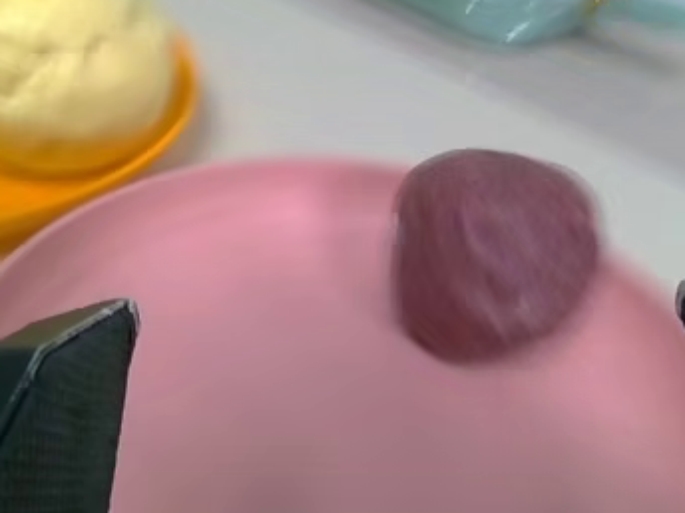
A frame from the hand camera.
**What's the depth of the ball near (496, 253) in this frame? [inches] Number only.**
7.7

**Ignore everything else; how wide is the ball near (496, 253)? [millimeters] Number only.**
55

